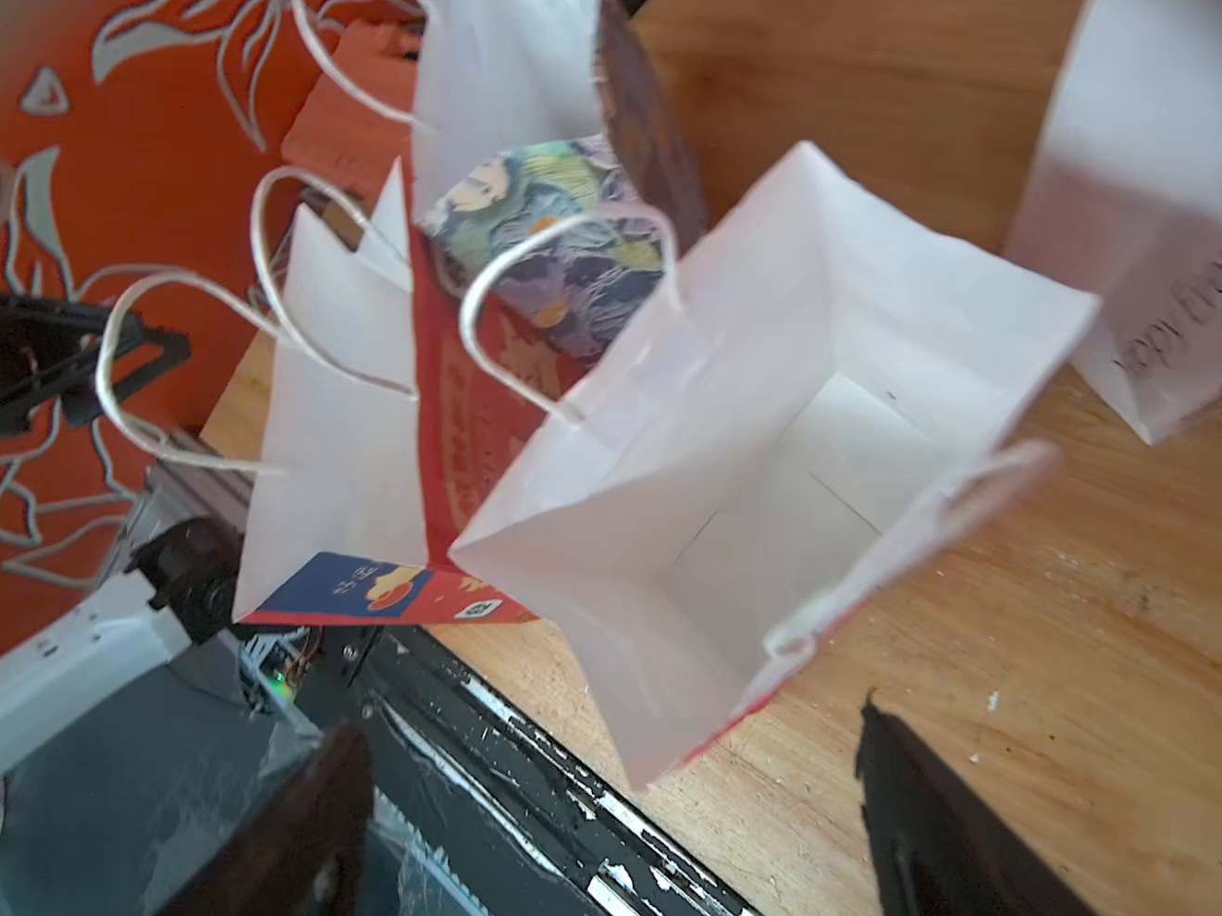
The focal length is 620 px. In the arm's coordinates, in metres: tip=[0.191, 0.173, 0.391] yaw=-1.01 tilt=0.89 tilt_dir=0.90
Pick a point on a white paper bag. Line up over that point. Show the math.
White paper bag: pixel (702, 573)
Going straight down, the gripper lands at: (830, 677)
Gap right in the picture ~ -0.087 m
Gap up in the picture ~ 0.066 m
Picture right, in the arm's axes = (cos(yaw), sin(yaw)) = (cos(-1.01), sin(-1.01)) = (0.532, -0.847)
Picture up, in the arm's axes = (-sin(yaw), cos(yaw)) = (0.847, 0.532)
Move = gap right * picture right + gap up * picture up = -0.087 * (0.532, -0.847) + 0.066 * (0.847, 0.532) = (0.010, 0.109) m
Target = tip + move = (0.191, 0.173) + (0.010, 0.109) = (0.201, 0.282) m
Length of the move = sqrt(0.010**2 + 0.109**2) = 0.109 m
Lined up before moving (within 0.02 m)? 0.109 >= 0.02, so no
